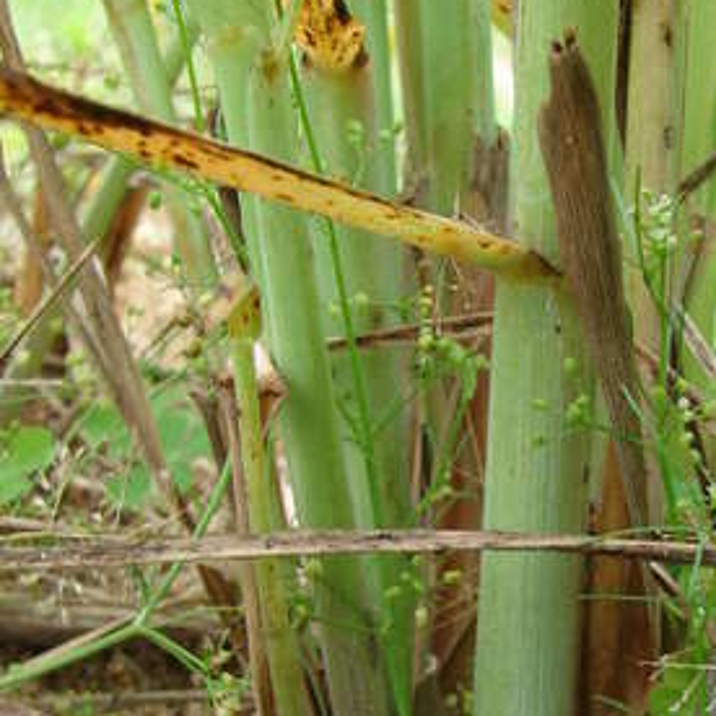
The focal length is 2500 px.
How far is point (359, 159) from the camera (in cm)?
41.8
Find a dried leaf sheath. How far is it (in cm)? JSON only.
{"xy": [595, 250], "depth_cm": 37.9}
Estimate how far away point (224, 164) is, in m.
0.35
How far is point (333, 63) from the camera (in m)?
0.41
